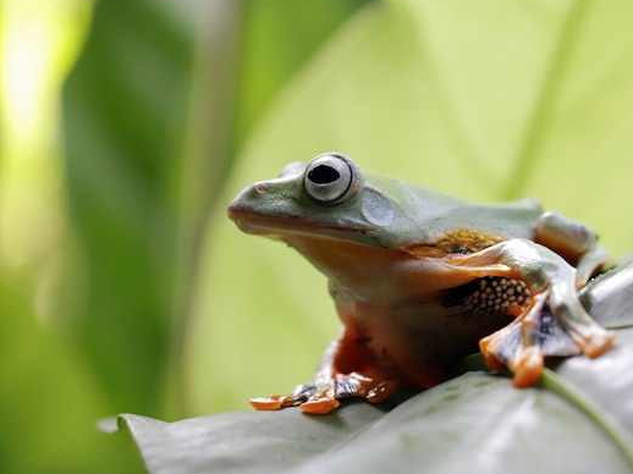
How long is the frog at (425, 280)?
1) 5.1 inches
2) 11.1 inches
3) 2.3 inches
3
What's the range from the camera to the frog at (425, 280)?
1) 7.6 inches
2) 31.0 inches
3) 15.3 inches
1
